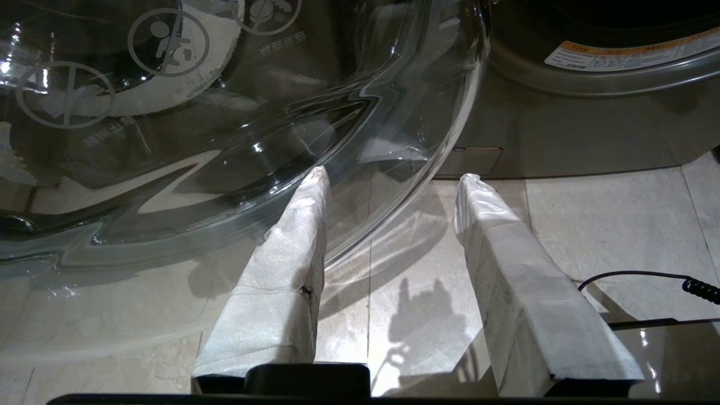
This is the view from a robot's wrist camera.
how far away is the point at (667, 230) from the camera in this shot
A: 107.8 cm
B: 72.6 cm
B
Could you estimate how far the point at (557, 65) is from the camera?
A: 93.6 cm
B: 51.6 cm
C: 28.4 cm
B
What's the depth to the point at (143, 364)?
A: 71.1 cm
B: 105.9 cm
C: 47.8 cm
A
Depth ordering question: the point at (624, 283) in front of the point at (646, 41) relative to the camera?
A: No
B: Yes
A
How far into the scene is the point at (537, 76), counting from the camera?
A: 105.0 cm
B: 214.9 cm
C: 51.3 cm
C
